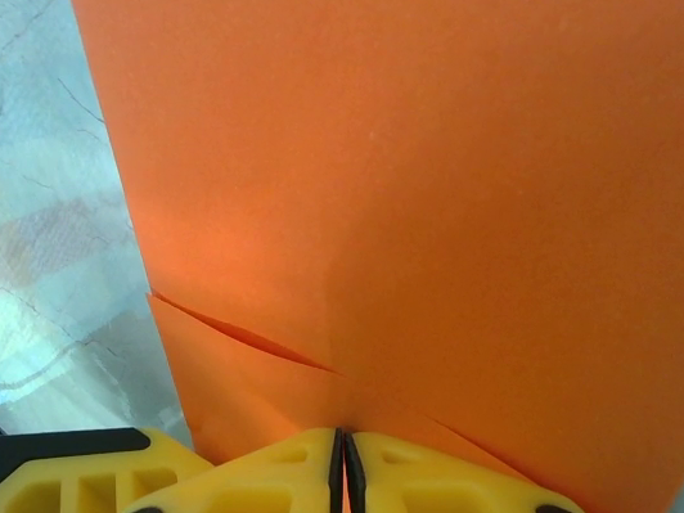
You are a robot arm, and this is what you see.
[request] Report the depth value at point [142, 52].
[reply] Roughly 78 mm.
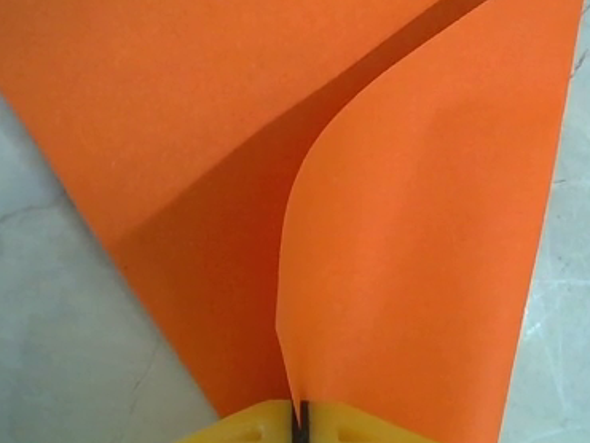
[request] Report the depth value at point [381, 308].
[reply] Roughly 98 mm.
